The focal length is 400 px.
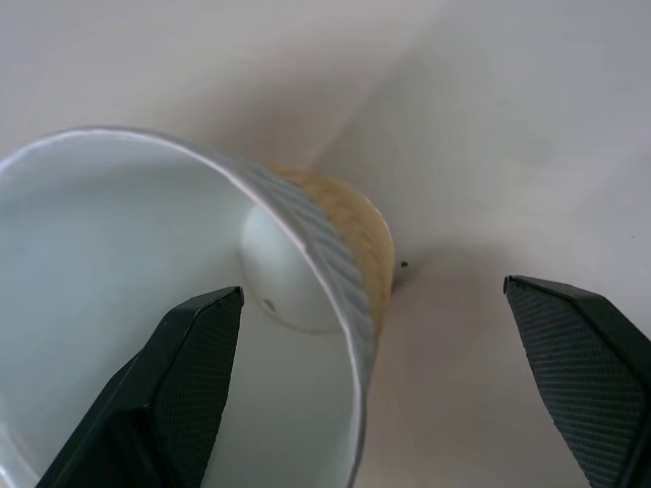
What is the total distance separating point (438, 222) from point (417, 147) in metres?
0.028

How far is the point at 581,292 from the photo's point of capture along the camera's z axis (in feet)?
0.258

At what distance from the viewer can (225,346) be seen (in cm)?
8.8

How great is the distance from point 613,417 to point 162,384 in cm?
7.2

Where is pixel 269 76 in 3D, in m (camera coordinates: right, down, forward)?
(-0.022, -0.066, 0.156)

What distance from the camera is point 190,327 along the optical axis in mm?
71

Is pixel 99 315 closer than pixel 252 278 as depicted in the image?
Yes

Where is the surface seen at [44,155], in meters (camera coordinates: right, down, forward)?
(-0.046, -0.015, 0.065)

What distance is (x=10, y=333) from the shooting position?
88 mm

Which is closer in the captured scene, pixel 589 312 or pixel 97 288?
pixel 589 312

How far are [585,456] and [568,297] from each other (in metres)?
0.029

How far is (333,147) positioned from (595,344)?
109 mm

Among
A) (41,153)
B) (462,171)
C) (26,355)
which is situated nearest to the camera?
(41,153)

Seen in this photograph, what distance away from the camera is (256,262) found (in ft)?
0.483

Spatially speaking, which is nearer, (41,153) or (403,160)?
(41,153)

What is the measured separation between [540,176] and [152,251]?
12.4 centimetres

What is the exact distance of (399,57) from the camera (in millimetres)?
143

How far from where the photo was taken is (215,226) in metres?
0.135

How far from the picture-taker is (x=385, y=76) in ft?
0.474

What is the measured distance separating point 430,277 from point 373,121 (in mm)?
60

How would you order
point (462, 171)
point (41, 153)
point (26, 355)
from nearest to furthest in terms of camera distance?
point (41, 153), point (26, 355), point (462, 171)

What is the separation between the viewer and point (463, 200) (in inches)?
5.53

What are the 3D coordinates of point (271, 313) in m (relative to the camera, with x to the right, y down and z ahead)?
(-0.021, 0.026, 0.151)
